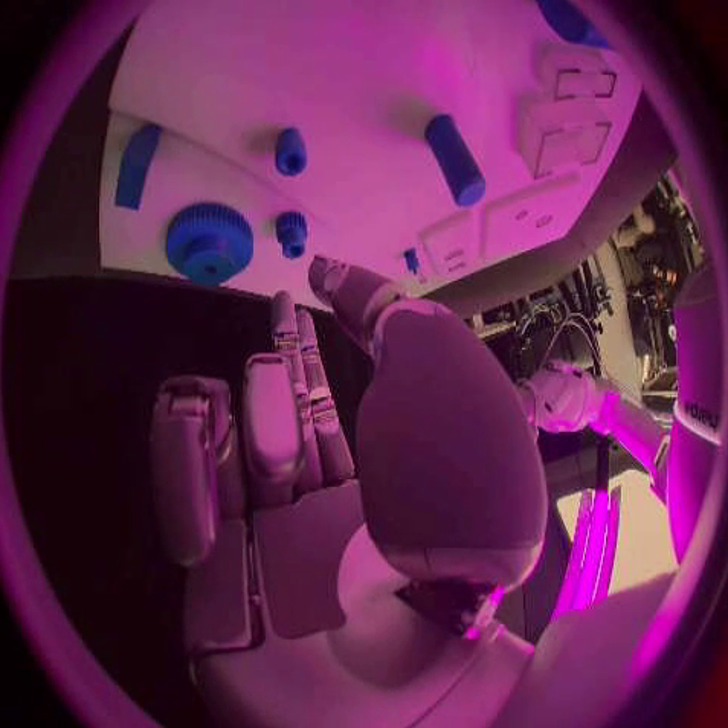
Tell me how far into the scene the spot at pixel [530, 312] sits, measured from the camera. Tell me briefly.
1075 mm from the camera.
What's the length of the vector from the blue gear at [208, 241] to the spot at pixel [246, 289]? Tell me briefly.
roughly 97 mm
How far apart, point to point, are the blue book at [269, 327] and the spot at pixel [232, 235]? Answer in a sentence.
I can't see the blue book here.
